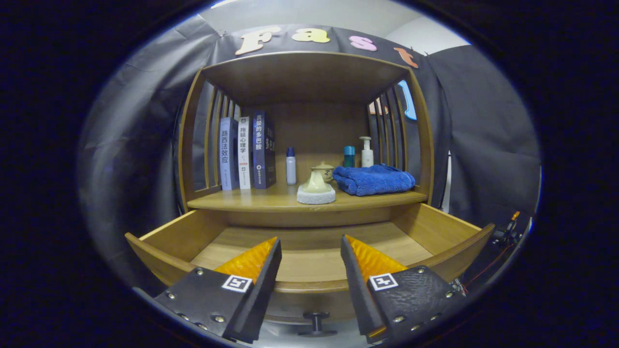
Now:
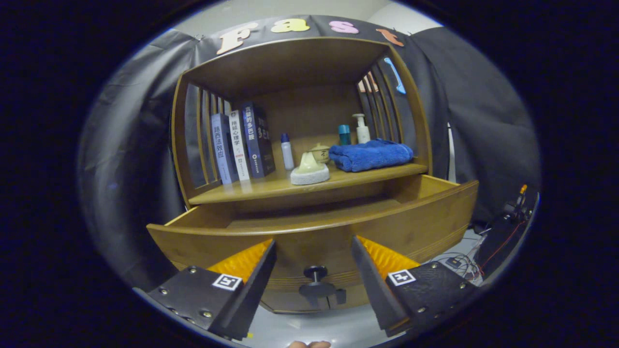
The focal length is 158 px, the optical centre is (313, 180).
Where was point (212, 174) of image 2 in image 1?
[213, 178]
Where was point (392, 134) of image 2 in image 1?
[397, 159]
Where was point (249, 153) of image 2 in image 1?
[254, 163]
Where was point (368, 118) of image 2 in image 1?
[374, 140]
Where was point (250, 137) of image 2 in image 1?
[257, 147]
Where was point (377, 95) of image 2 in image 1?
[387, 118]
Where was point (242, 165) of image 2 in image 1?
[244, 173]
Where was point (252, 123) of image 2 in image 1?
[261, 132]
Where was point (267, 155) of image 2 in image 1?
[270, 167]
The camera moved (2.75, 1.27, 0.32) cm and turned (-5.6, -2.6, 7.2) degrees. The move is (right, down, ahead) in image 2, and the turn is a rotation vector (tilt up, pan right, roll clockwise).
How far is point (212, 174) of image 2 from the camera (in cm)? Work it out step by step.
In image 1: (213, 178)
Lens distortion: too large to triangulate
Estimated depth ≈ 39.3 cm
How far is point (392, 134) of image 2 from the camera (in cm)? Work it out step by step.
In image 1: (397, 159)
Lens distortion: too large to triangulate
Estimated depth ≈ 40.4 cm
